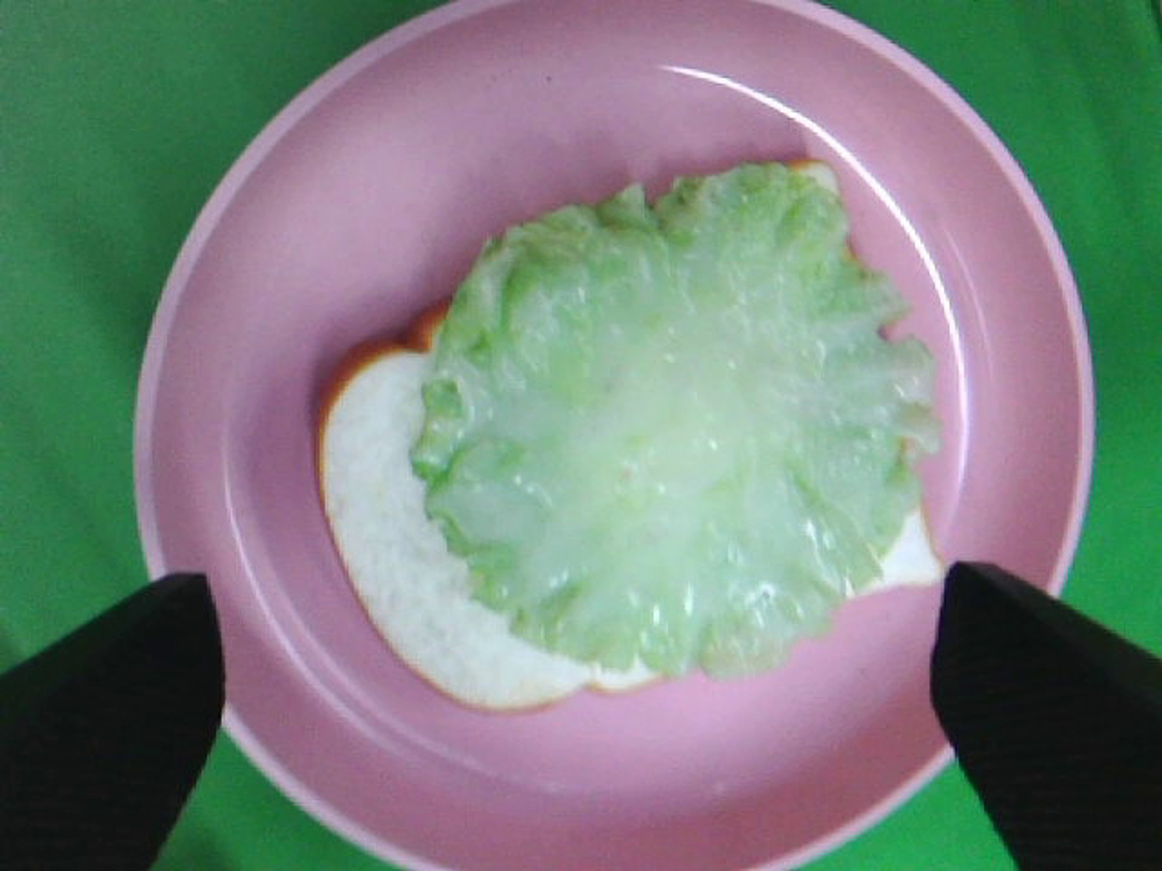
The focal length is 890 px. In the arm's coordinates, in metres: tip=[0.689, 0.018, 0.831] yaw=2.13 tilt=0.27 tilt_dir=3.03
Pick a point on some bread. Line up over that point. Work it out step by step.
Bread: at (400, 552)
Where the gripper would land: (512, 491)
Offset right in the image ≈ -0.024 m
Offset up in the image ≈ -0.014 m
Image right, in the arm's axes = (cos(yaw), sin(yaw)) = (cos(2.13), sin(2.13)) = (-0.531, 0.848)
Image up, in the arm's axes = (-sin(yaw), cos(yaw)) = (-0.848, -0.531)
Move = offset right × image right + offset up × image up = -0.024 × (-0.531, 0.848) + (-0.014) × (-0.848, -0.531) = (0.025, -0.013) m
Target = tip + move = (0.689, 0.018) + (0.025, -0.013) = (0.714, 0.005) m
Distance to move = √(0.025² + (-0.013)²) = 0.028 m
Lined up already (within 0.02 m)? 0.028 ≥ 0.02, so no
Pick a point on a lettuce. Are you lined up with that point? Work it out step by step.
Lettuce: at (672, 418)
Where the gripper would land: (512, 491)
Offset right in the image ≈ 0.035 m
Offset up in the image ≈ 0.016 m
Image right, in the arm's axes = (cos(yaw), sin(yaw)) = (cos(2.13), sin(2.13)) = (-0.531, 0.848)
Image up, in the arm's axes = (-sin(yaw), cos(yaw)) = (-0.848, -0.531)
Move = offset right × image right + offset up × image up = 0.035 × (-0.531, 0.848) + 0.016 × (-0.848, -0.531) = (-0.032, 0.021) m
Target = tip + move = (0.689, 0.018) + (-0.032, 0.021) = (0.657, 0.039) m
Distance to move = √((-0.032)² + 0.021²) = 0.038 m
Lined up (within 0.02 m)? 0.038 ≥ 0.02, so no
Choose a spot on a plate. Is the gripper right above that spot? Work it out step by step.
Plate: at (273, 273)
Where the gripper would land: (512, 491)
Offset right in the image ≈ -0.050 m
Offset up in the image ≈ 0.045 m
Image right, in the arm's axes = (cos(yaw), sin(yaw)) = (cos(2.13), sin(2.13)) = (-0.531, 0.848)
Image up, in the arm's axes = (-sin(yaw), cos(yaw)) = (-0.848, -0.531)
Move = offset right × image right + offset up × image up = -0.050 × (-0.531, 0.848) + 0.045 × (-0.848, -0.531) = (-0.012, -0.066) m
Target = tip + move = (0.689, 0.018) + (-0.012, -0.066) = (0.677, -0.048) m
Distance to move = √((-0.012)² + (-0.066)²) = 0.067 m
Lined up (within 0.02 m)? 0.067 ≥ 0.02, so no
